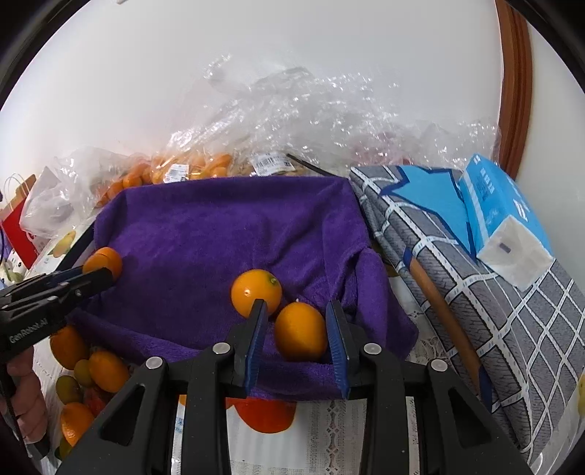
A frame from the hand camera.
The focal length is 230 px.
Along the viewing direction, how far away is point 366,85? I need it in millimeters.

Roughly 297 millimeters

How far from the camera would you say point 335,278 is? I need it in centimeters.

Roughly 15.8 centimeters

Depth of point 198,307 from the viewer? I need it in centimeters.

Roughly 16.1 centimeters

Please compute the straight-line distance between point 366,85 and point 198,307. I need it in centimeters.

Roughly 40.3 centimeters

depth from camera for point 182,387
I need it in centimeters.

Roughly 6.1 centimeters

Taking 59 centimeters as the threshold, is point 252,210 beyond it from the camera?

No

